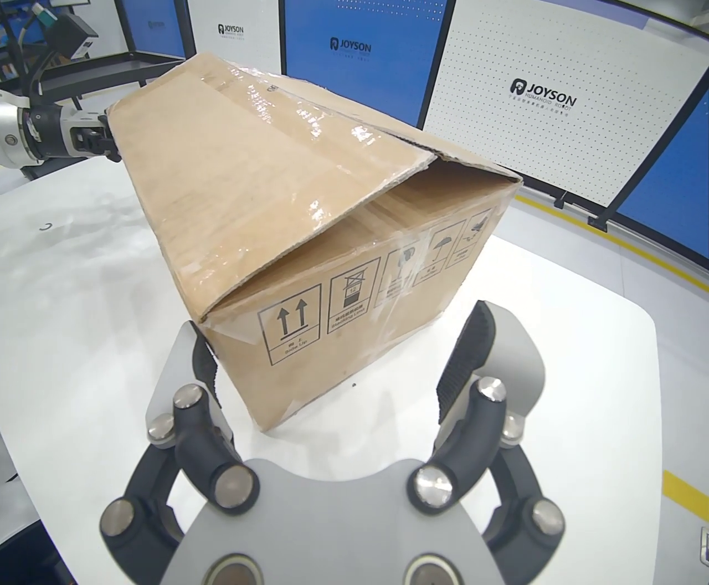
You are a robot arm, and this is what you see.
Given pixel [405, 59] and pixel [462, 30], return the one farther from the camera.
Pixel [405, 59], by depth.
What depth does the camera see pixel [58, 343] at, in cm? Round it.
Estimated at 27 centimeters.
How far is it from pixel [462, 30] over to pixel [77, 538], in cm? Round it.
Looks like 262 centimeters.
